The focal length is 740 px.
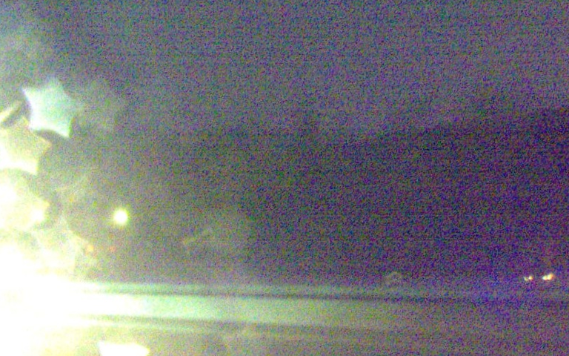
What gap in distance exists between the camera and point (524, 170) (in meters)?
50.3

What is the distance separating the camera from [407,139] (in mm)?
56473

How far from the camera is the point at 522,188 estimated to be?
46.6 m

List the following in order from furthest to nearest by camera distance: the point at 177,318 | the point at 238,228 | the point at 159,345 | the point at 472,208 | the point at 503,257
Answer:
the point at 238,228
the point at 472,208
the point at 503,257
the point at 177,318
the point at 159,345

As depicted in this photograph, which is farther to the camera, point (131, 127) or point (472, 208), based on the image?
point (472, 208)

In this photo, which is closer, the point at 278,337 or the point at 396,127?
the point at 278,337

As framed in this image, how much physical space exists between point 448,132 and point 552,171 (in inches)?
401

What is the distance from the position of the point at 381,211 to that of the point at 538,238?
1116 centimetres

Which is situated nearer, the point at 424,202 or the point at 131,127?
the point at 131,127

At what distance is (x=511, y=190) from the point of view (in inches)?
1842

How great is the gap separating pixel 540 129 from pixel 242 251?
77.8ft

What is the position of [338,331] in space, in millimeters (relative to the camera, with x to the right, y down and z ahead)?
(1216, 3370, 16479)

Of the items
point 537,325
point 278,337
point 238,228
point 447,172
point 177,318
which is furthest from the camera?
point 238,228

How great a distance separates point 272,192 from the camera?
56.6 m

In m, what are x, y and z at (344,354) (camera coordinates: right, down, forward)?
(1.15, 3.25, 13.80)

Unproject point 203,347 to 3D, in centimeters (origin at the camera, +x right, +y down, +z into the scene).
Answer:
(-172, 347, 1532)

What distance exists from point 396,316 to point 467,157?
39423 millimetres

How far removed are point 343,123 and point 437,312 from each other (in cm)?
5390

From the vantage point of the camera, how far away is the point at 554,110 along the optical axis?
49474mm

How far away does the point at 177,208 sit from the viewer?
257ft

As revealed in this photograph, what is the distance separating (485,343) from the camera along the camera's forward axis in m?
14.2

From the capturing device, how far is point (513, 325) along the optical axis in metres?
13.9

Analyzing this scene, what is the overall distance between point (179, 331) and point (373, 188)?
34.0 meters
